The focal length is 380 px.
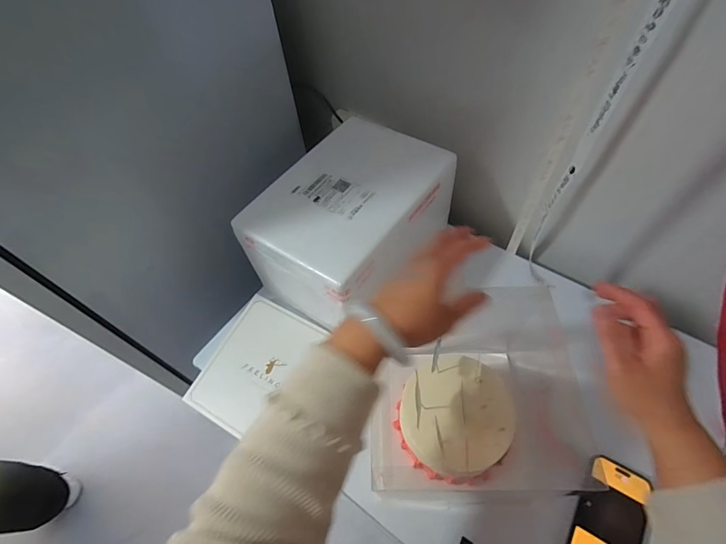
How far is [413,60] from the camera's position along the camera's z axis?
32.39 inches

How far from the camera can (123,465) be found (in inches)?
54.39

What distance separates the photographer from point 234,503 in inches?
11.00

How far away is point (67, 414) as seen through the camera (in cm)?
141.1

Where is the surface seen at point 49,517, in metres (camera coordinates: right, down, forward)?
(-0.928, 0.726, 1.136)

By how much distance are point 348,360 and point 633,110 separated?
516 mm

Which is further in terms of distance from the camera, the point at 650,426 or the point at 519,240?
the point at 519,240

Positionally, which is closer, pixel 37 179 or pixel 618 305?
pixel 618 305

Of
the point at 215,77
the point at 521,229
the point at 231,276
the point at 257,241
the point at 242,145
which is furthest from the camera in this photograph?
the point at 231,276

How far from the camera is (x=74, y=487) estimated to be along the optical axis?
4.077ft

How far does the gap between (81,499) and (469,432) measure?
1.403 meters

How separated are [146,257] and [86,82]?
13.77 inches

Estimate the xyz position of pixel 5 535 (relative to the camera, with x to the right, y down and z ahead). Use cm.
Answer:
(-93.4, 69.0, 100.2)

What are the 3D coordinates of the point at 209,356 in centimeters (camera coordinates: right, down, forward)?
(-27.1, 14.9, 67.7)

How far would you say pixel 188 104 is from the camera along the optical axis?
761 mm

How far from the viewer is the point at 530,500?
1.716 ft

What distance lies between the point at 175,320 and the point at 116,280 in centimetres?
16.8

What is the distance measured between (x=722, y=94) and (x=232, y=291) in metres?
0.968

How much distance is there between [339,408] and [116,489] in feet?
4.926

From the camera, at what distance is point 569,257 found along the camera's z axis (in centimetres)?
73.9

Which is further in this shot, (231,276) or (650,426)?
(231,276)

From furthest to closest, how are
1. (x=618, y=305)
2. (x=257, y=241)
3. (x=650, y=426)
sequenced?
(x=257, y=241) > (x=618, y=305) > (x=650, y=426)

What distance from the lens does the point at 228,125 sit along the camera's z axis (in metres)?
0.820
